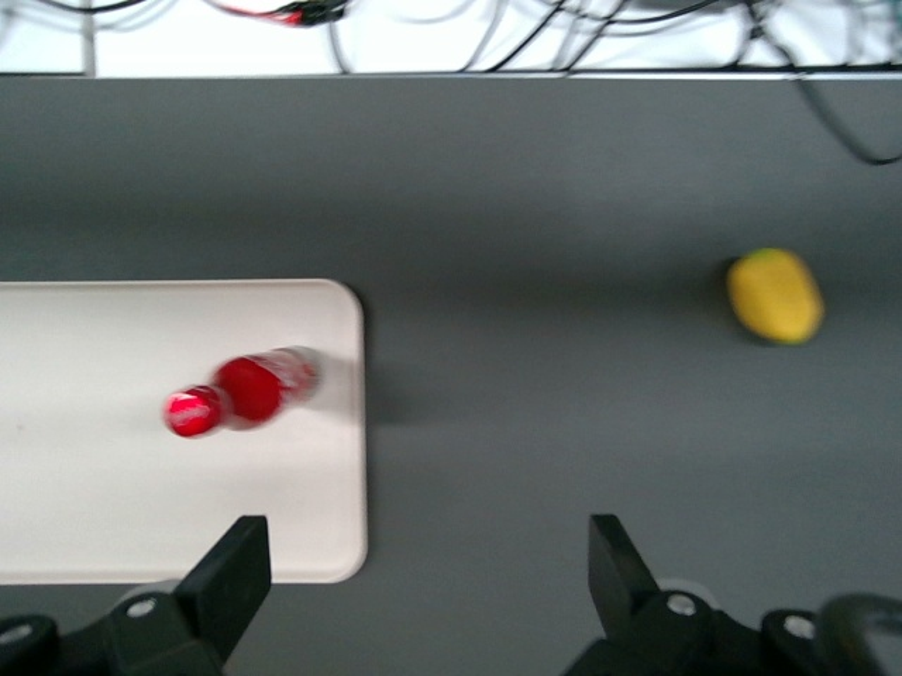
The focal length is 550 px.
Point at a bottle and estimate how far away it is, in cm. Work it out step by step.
Position in the image: (251, 386)
Opposite edges: (227, 362), (258, 425)
Apparent size = sqrt((258 - 227)^2 + (425 - 362)^2) = 70 px
Actual size ≈ 4.5 cm
Distance = focal length * actual size / apparent size = 550 * 4.5 / 70 = 35.4 cm
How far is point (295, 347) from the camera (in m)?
0.48
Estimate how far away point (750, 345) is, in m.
0.48
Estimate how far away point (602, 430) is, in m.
0.48
